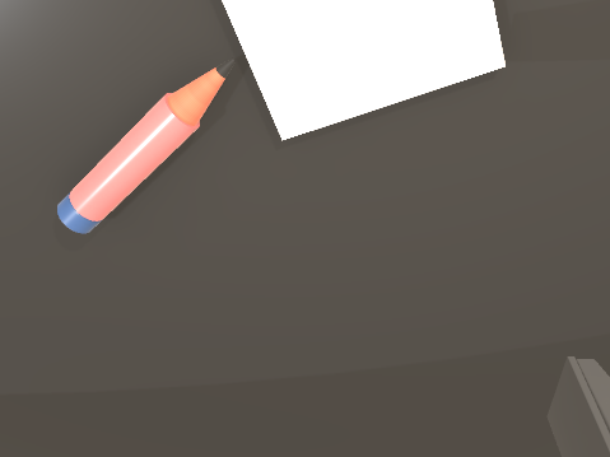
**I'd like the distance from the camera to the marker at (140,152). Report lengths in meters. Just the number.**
0.256

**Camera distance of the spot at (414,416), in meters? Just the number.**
0.364

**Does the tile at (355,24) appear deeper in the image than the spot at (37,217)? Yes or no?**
No.

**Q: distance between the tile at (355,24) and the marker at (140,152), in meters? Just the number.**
0.098

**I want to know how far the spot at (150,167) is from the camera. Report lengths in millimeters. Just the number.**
262

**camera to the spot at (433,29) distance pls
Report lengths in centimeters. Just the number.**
23.6

